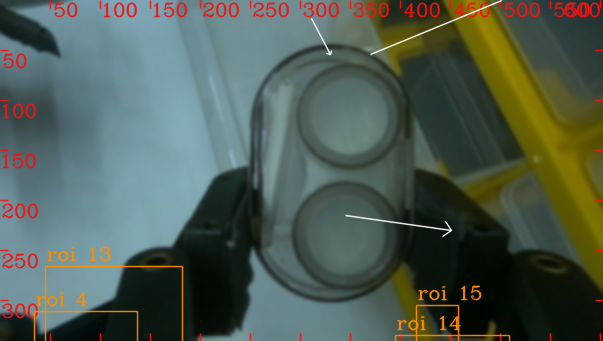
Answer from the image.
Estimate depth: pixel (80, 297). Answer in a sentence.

I'd say 0.298 meters.

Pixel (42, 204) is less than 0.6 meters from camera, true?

Yes.

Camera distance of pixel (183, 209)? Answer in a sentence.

The depth is 0.329 meters.

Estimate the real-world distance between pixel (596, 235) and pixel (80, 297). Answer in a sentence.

They're about 0.338 meters apart.

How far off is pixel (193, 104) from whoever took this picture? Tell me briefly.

Depth: 0.364 meters.

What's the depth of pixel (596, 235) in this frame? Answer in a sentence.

It's 0.121 meters away.

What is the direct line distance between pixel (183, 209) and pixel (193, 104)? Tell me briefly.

0.105 meters or so.

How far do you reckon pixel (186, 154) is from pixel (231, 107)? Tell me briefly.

Around 0.063 meters, point to point.

